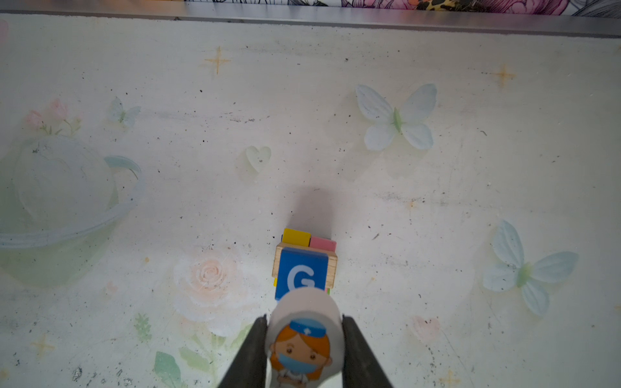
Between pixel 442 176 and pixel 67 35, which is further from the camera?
pixel 67 35

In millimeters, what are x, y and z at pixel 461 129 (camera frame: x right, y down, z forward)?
(202, -91, 281)

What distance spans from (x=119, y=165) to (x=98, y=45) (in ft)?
0.53

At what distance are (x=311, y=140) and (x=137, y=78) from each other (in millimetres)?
253

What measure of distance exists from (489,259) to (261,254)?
0.29m

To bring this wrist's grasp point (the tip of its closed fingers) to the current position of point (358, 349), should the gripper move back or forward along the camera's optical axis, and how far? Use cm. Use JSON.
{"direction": "back", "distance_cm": 2.2}

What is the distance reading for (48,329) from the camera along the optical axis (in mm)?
293

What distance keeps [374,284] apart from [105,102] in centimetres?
43.0

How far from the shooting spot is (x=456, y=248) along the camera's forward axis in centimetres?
27.6

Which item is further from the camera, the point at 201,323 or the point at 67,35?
the point at 67,35

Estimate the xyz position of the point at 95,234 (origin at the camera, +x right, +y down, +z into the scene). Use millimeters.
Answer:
(-283, 36, 294)

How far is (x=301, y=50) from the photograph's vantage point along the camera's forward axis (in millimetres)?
292

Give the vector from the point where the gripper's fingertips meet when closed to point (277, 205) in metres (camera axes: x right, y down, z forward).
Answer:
(-0.035, -0.049, 0.192)

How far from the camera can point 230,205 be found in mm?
289

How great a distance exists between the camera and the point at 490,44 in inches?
11.14

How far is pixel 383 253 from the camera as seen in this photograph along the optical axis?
11.00 inches

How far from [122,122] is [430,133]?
0.41 m

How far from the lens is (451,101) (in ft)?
0.93

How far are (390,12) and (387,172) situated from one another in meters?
0.21

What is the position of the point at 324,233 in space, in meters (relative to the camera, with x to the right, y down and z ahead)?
(0.026, 0.035, 0.283)

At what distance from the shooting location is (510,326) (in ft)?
0.89

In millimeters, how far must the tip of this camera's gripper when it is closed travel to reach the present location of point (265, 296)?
205

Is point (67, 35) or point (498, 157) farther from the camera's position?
point (67, 35)

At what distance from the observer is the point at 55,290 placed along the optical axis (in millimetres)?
294

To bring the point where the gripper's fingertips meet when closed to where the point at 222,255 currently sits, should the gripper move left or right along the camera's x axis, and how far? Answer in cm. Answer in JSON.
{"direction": "left", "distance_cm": 10.7}
